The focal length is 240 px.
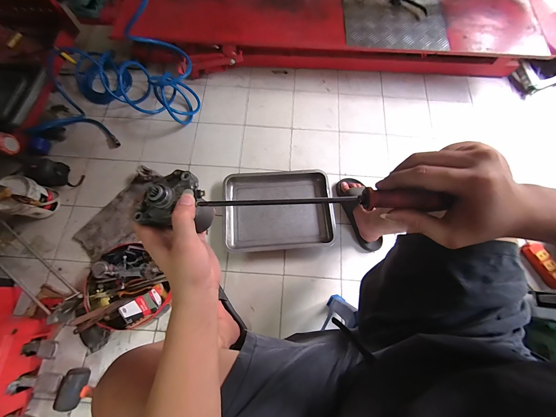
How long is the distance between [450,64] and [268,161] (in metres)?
0.951

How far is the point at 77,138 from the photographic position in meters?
0.987

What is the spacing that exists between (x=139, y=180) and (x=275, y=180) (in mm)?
520

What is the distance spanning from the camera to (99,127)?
0.983 metres

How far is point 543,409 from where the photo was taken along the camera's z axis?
19.6 cm

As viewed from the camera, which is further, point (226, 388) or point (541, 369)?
point (226, 388)

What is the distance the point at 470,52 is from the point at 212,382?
131.8 centimetres

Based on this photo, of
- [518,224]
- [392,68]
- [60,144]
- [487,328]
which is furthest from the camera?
[392,68]

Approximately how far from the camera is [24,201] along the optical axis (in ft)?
2.388

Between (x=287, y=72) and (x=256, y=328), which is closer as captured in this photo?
(x=256, y=328)

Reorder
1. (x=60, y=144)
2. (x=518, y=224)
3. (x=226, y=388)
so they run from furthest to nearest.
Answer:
(x=60, y=144)
(x=226, y=388)
(x=518, y=224)

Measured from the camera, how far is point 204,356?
25.9 cm

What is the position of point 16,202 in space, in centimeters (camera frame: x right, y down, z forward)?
(-82.9, -1.8, 75.9)

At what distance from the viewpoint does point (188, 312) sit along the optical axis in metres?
0.251

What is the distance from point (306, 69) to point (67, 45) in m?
1.014

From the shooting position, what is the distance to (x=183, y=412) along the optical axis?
23.6 cm

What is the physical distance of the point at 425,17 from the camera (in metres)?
0.948

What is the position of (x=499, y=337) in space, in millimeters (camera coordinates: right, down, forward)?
(335, 195, 361)

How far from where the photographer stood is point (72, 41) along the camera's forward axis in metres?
1.015

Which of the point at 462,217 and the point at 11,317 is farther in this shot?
the point at 11,317

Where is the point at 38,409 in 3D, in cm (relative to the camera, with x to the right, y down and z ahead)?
(-67.7, 56.7, 67.5)

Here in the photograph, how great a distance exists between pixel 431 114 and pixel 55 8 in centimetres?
164.0

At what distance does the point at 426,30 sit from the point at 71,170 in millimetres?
1466
